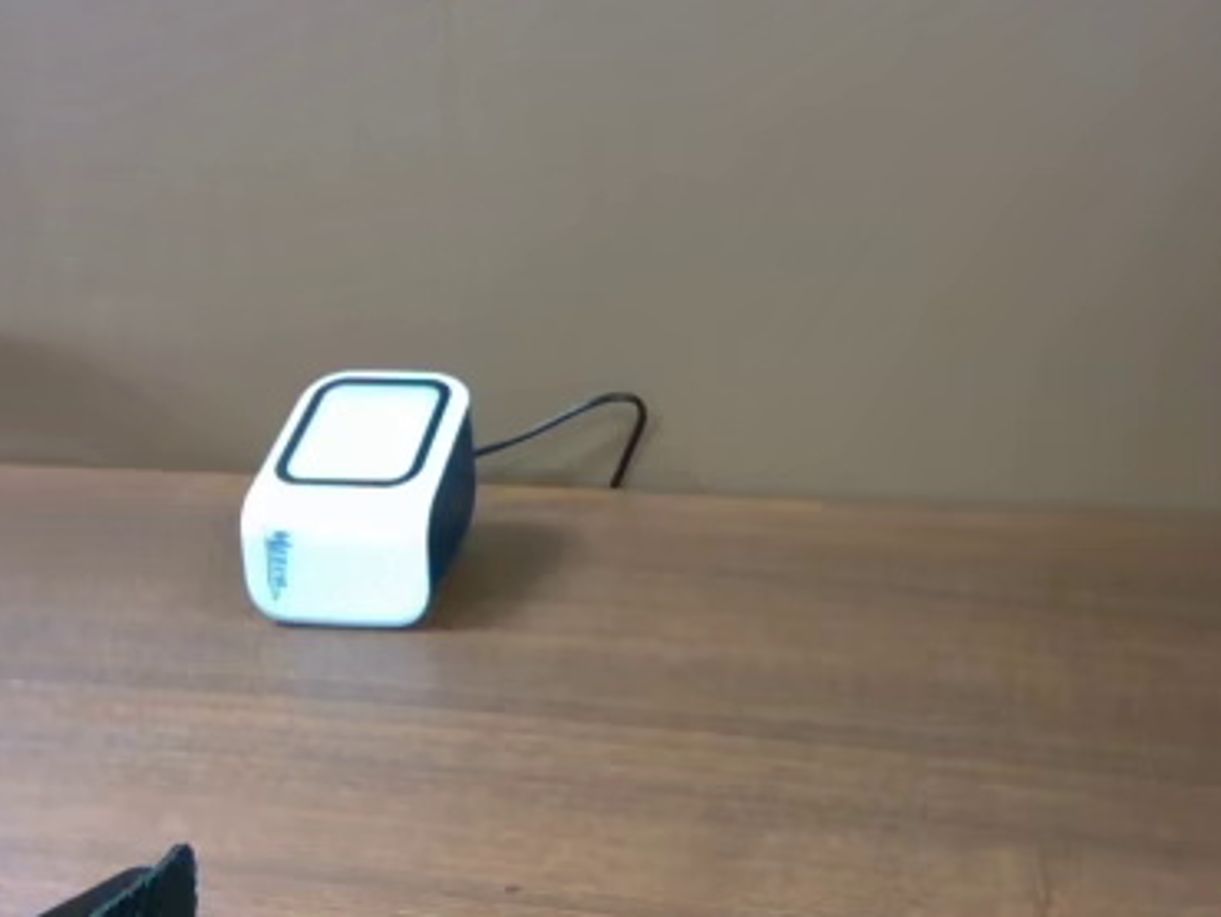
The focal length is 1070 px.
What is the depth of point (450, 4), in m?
0.535
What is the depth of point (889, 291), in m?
0.571
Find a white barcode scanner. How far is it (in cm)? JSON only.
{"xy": [361, 496], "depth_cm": 48.5}
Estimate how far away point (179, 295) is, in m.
0.624
